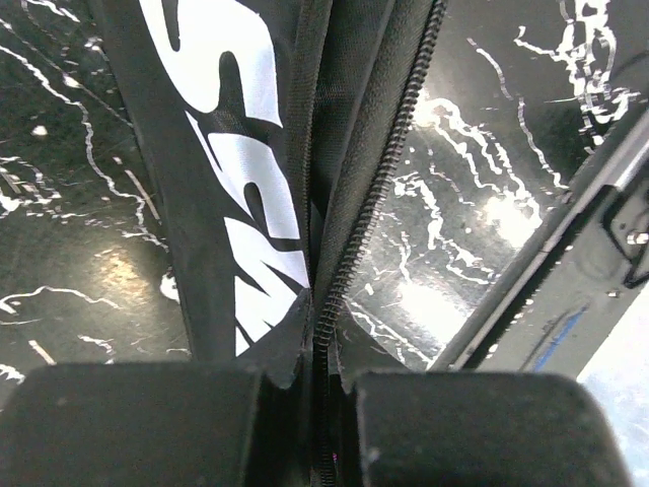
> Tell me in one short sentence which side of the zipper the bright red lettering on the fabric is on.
The lettering is white rather than red, and it is to the left of the zipper.
> Do you think the spot at pixel column 114, row 359 or the zipper teeth at pixel column 395, row 152 is closer to the camera?
The zipper teeth at pixel column 395, row 152.
> Find which of the spot at pixel column 492, row 50 and the spot at pixel column 182, row 246 lies farther from the camera.
The spot at pixel column 492, row 50.
> Depth to the spot at pixel column 588, row 332, please. (Unit: centimetres)
36.9 centimeters.
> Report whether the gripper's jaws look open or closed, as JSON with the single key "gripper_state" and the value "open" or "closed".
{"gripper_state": "closed"}
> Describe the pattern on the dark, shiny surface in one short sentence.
It has irregular white veins, like marble.
